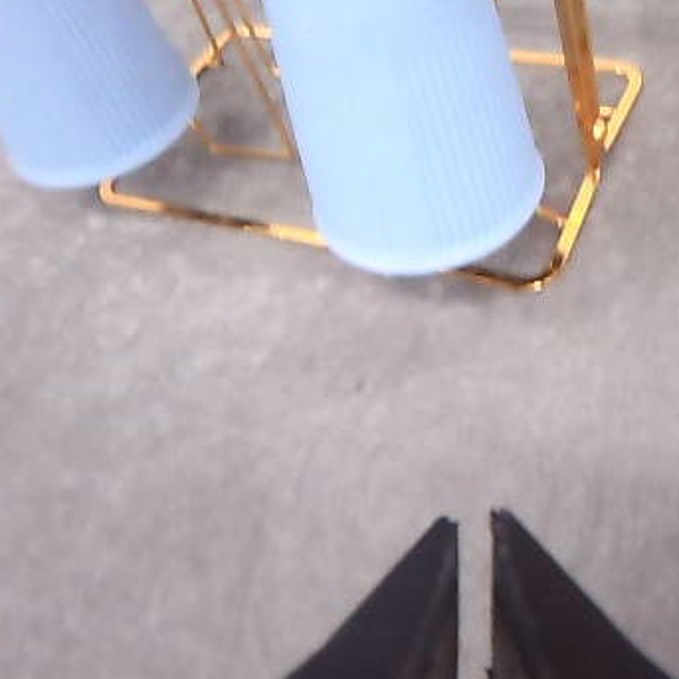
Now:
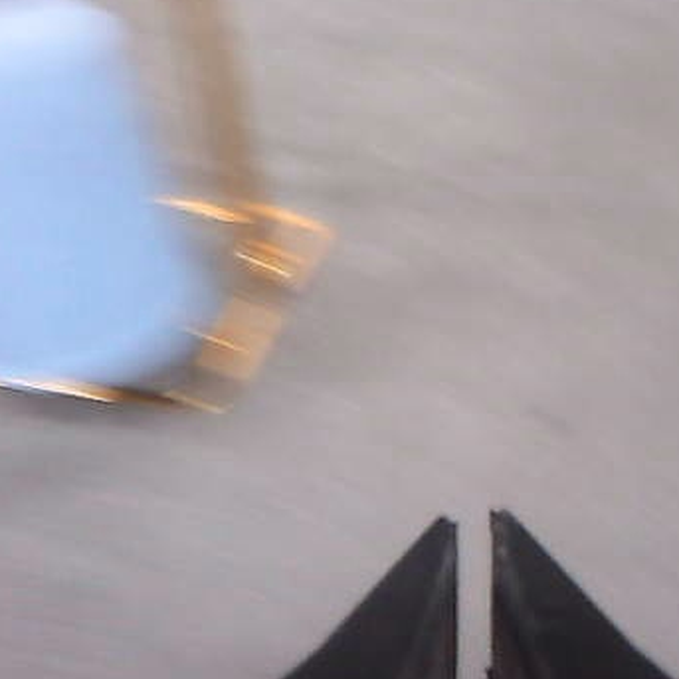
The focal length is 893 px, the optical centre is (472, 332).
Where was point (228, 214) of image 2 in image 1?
[537, 60]
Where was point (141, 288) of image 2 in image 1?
[481, 175]
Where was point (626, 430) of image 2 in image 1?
out of view
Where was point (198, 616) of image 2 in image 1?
[541, 506]
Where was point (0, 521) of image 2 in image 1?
[350, 391]
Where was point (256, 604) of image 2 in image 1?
[597, 500]
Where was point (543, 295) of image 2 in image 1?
out of view
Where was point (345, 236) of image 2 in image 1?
[666, 85]
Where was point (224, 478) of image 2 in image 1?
[555, 362]
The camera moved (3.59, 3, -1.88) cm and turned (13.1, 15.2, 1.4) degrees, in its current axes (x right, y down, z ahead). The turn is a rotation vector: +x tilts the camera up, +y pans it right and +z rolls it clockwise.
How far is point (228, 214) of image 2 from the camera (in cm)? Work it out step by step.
Same point in image 1: (537, 60)
Lens distortion: small
With the camera's turn undone = (537, 60) rotated by (-13.1, -15.2, -1.4) degrees = (295, 272)
Parallax in x = 295 - 228 = 67 px
Pixels from centre = 295 - 472 = -177 px
Depth = (focal length * move right - pixels from centre * move ahead) / parallax = (893 * 3.59 - (-177) * (-1.88)) / 67 = (3205.87 - 332.76) / 67 = 2873.11 / 67 = 42.9 cm
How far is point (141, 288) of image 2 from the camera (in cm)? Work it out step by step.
Same point in image 1: (481, 175)
Lens distortion: small
With the camera's turn undone = (481, 175) rotated by (-13.1, -15.2, -1.4) degrees = (238, 383)
Parallax in x = 238 - 141 = 97 px
Pixels from centre = 238 - 472 = -234 px
Depth = (focal length * move right - pixels from centre * move ahead) / parallax = (893 * 3.59 - (-234) * (-1.88)) / 97 = (3205.87 - 439.92) / 97 = 2765.95 / 97 = 28.5 cm
